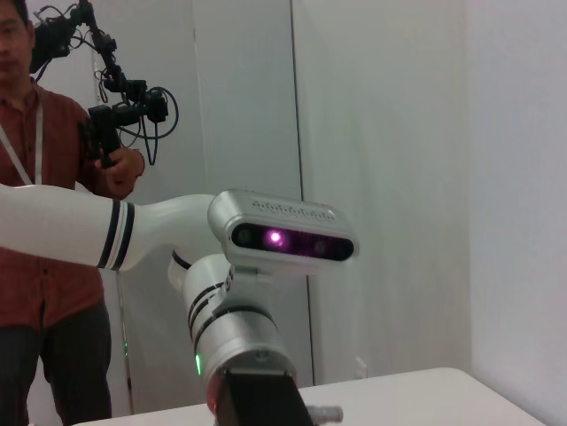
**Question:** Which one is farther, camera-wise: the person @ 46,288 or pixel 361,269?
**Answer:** pixel 361,269

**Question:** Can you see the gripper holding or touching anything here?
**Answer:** No, I can't see anything being held or touched by the gripper.

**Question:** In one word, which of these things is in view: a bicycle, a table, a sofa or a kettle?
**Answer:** Table

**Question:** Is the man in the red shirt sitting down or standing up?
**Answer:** Standing up

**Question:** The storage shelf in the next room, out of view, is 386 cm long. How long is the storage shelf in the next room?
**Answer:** The storage shelf in the next room is 386 cm long.

